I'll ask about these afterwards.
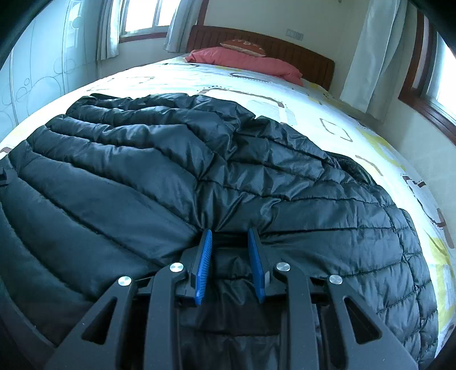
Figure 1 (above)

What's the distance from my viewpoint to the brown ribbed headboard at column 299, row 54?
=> 1.048 meters
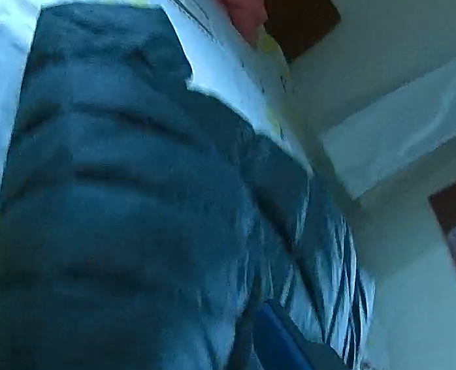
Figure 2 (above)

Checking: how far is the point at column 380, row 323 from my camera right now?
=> 0.912 meters
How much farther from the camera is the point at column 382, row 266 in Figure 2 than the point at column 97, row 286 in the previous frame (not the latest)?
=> 0.931 meters
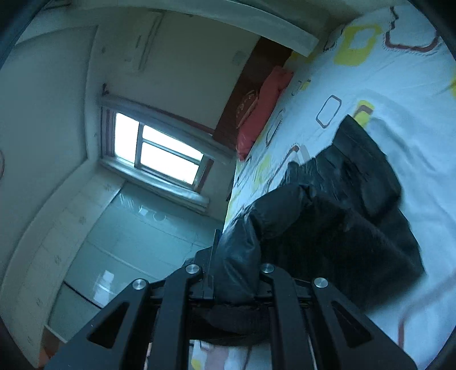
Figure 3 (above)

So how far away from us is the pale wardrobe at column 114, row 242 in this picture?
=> 2.002 meters
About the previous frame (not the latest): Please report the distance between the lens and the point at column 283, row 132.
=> 0.907 meters
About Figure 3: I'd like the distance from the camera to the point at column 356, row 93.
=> 0.328 meters
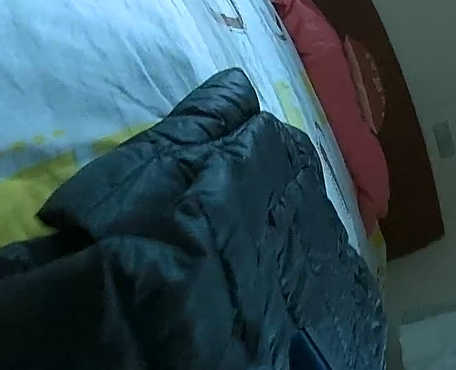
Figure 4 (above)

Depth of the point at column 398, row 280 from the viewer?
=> 1.563 meters
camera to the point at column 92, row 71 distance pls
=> 0.165 meters
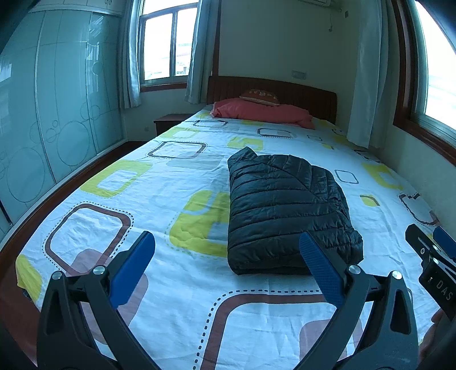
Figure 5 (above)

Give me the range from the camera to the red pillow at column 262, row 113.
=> 1.273 meters
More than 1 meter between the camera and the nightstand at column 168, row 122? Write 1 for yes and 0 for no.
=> 1
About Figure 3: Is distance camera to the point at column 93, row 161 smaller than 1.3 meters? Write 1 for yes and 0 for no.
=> 0
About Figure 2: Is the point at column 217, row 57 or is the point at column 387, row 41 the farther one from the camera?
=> The point at column 387, row 41
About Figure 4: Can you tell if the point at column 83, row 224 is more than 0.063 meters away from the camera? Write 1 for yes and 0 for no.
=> 1
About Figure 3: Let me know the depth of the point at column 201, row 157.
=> 2.258 meters
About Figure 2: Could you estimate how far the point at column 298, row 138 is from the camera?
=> 1.035 meters
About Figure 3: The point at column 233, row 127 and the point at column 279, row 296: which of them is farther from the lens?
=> The point at column 233, row 127
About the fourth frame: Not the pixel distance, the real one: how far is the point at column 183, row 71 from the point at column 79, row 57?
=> 0.108 meters
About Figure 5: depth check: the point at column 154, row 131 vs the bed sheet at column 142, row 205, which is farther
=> The point at column 154, row 131
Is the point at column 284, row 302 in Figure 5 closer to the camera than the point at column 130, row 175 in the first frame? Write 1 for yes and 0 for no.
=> 0
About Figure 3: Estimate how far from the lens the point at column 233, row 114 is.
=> 1.663 meters
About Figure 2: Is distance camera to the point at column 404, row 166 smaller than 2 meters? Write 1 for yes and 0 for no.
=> 1
